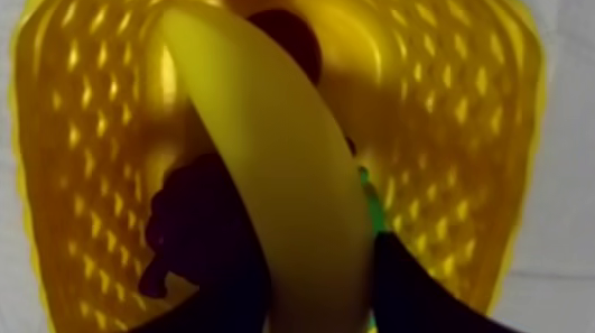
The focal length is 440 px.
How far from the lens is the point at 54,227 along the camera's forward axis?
136 mm

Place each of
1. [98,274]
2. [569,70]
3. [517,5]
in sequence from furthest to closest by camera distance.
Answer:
[569,70]
[98,274]
[517,5]

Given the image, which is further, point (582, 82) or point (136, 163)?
point (582, 82)

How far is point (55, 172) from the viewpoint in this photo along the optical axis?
135 millimetres

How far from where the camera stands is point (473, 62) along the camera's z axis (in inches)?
6.73

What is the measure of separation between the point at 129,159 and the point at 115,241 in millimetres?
39

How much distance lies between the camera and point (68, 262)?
0.147m

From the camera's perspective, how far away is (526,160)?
0.150m

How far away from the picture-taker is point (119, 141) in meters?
0.185

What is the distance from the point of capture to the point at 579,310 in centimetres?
30.7

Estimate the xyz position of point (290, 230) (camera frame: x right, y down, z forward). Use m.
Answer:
(-0.002, 0.015, 0.103)

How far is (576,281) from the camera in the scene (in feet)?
0.967

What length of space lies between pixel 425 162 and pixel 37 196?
0.568 ft

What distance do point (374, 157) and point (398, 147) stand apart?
0.047 feet

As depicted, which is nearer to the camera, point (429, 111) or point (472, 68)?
point (472, 68)

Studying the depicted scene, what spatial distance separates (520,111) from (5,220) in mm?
287

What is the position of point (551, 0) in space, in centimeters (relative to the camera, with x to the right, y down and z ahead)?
(15.6, -10.3, 22.2)

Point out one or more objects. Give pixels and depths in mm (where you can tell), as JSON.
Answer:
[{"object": "yellow basket", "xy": [476, 107], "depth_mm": 176}, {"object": "small red fruit", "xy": [284, 33]}]
